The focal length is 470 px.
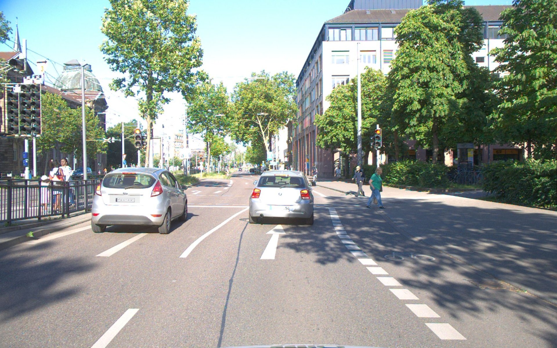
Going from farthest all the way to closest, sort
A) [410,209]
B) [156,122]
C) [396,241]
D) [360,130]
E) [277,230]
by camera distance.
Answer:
[360,130], [156,122], [410,209], [277,230], [396,241]

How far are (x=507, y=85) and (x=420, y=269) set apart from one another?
45.1 ft

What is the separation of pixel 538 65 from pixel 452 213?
7.30 meters

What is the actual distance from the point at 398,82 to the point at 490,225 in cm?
1803

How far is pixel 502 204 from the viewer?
17.5 meters

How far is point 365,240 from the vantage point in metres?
10.2

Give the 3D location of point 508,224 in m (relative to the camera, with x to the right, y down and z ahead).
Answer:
(5.87, 1.32, 12.19)

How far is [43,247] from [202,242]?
2.98 metres

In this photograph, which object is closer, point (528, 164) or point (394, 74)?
point (528, 164)

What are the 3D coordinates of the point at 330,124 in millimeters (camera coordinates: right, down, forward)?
(4557, -4270, 45100)

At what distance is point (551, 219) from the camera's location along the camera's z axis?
42.3 feet

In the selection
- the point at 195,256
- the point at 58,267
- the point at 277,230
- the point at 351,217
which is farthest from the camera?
the point at 351,217

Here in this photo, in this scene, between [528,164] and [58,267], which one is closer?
[58,267]

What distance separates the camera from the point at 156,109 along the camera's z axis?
2785cm

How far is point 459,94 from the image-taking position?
29.3 meters

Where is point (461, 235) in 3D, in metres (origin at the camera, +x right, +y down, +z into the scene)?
(4.03, 1.39, 10.59)

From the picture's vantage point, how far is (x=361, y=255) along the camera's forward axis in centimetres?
858

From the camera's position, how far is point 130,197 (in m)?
10.2

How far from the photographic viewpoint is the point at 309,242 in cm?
1007

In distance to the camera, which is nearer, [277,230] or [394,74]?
[277,230]

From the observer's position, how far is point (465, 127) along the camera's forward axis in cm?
3132

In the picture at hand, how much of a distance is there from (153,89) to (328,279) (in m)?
23.8

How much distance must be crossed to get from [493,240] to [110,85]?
23421mm
